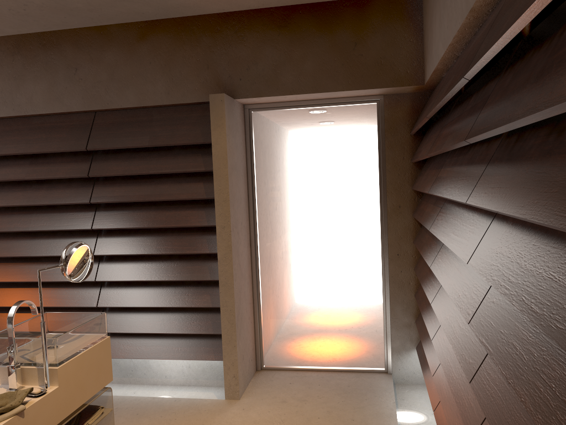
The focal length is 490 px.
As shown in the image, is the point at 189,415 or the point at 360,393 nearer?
the point at 189,415

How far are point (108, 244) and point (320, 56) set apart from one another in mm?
1996

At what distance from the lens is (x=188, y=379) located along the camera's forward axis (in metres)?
3.67

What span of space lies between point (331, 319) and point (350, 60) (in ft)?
6.02

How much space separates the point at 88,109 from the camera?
3549 mm

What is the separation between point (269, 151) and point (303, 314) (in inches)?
48.7

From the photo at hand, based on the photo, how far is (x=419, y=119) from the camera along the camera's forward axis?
3.03 metres

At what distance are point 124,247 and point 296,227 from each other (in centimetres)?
125

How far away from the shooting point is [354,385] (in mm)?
3380

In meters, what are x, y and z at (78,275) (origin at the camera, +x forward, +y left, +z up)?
(2.25, 0.94, -0.29)

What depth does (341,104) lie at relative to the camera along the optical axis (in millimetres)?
3505

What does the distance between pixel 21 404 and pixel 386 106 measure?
2.75 m

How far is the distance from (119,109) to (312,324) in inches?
83.7

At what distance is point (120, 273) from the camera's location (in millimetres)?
3540

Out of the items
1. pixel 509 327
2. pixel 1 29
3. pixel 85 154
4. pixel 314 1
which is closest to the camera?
pixel 509 327

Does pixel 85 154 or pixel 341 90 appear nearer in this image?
pixel 341 90

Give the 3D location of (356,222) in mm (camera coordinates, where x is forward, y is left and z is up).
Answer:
(3551, -535, -70)

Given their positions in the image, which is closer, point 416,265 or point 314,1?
point 314,1

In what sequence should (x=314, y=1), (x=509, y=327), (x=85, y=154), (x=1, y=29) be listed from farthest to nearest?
(x=85, y=154) > (x=1, y=29) > (x=314, y=1) > (x=509, y=327)

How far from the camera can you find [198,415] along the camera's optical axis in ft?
9.98

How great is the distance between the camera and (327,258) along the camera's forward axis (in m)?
3.61

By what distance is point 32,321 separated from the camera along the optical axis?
2411mm

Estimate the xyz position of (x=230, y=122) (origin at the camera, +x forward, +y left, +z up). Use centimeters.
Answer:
(323, 35, 59)
